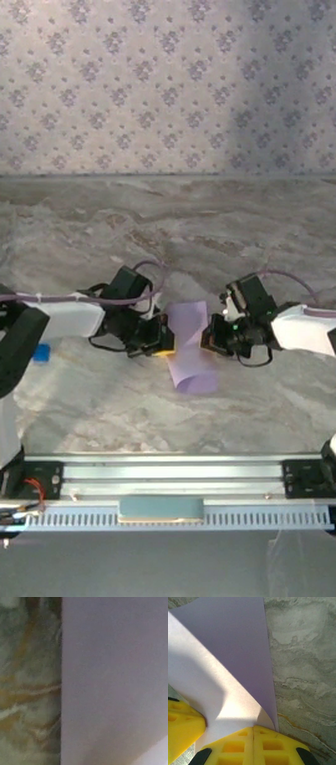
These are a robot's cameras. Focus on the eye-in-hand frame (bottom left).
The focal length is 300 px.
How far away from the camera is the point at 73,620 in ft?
0.204

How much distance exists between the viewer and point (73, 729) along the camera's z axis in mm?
69

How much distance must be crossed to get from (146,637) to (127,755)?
0.033 metres

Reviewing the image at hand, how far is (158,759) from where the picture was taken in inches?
3.60

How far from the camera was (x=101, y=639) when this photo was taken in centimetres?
6.6

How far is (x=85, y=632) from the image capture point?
0.210 feet

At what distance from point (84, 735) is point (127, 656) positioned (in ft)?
0.069

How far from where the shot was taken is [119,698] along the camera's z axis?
75 mm

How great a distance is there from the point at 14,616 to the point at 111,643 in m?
0.022

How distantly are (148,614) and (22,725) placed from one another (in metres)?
0.038

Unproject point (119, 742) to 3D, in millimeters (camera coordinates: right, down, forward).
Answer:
(9, 16, 79)

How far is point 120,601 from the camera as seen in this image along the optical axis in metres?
0.066

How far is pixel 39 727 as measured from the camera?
2.56 inches

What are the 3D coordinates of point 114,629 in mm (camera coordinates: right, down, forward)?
(7, -11, 68)

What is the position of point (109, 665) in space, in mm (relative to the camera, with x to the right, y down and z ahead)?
(6, -3, 70)

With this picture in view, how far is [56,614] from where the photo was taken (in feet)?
0.197
